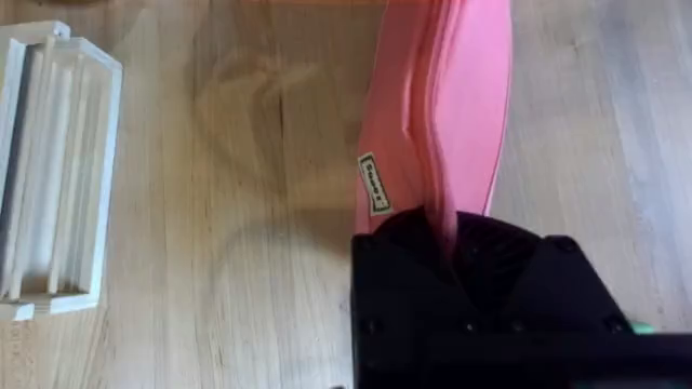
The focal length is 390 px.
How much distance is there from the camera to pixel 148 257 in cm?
28.5

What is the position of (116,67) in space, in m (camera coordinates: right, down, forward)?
(-0.173, -0.100, 0.301)

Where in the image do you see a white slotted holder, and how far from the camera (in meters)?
(54, 173), 0.274 meters

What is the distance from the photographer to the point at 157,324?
0.908 ft

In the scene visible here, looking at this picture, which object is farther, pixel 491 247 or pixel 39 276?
pixel 39 276

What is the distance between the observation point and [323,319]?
265 millimetres

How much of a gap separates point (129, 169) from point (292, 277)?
0.149 meters

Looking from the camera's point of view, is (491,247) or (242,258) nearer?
(491,247)

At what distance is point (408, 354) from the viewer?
0.097 metres

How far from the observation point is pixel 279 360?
26.4cm

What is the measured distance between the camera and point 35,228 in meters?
0.262

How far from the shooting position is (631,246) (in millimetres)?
253

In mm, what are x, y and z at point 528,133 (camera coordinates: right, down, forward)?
(127, -45, 270)

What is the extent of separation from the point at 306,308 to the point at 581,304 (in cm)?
19.0

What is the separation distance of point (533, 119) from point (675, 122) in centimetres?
9.0

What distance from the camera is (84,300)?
10.58 inches

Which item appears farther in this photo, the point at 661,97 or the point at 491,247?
the point at 661,97

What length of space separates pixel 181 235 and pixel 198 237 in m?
0.013
